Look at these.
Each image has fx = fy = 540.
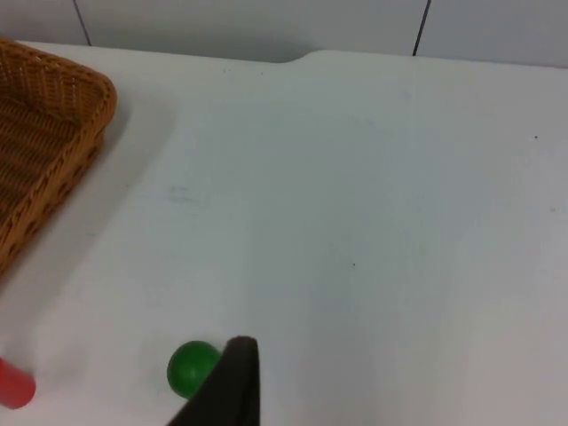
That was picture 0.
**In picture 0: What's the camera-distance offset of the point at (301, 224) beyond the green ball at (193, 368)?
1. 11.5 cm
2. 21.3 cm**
1.

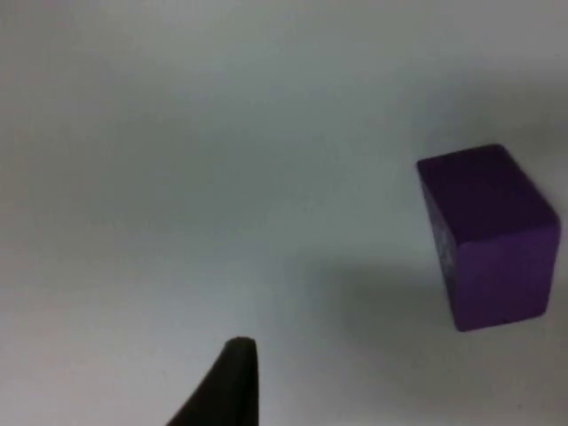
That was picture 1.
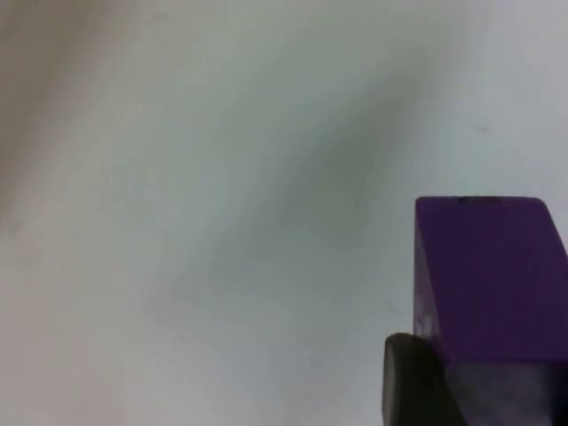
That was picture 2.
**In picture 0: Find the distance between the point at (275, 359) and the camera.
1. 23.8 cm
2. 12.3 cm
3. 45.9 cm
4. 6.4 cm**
3.

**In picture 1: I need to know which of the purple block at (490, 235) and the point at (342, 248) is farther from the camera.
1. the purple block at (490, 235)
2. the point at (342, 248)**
2.

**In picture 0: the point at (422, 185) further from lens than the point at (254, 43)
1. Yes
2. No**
2.

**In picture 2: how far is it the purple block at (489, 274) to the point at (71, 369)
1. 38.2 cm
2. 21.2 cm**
2.

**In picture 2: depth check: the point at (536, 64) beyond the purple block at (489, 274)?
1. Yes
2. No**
1.

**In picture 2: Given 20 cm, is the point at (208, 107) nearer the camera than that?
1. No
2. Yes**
1.

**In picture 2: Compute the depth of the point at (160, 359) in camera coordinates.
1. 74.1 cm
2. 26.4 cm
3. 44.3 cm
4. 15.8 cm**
2.

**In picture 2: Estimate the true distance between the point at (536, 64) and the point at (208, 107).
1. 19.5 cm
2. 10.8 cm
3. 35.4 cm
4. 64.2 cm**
1.

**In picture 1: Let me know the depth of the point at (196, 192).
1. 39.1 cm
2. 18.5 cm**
2.

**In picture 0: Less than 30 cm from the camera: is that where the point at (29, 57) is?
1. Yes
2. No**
2.

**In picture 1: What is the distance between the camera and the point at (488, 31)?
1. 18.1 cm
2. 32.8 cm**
1.

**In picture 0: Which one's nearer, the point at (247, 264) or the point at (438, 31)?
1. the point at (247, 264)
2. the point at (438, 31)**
1.

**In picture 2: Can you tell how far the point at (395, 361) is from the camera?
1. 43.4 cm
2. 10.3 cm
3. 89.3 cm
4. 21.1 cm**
2.

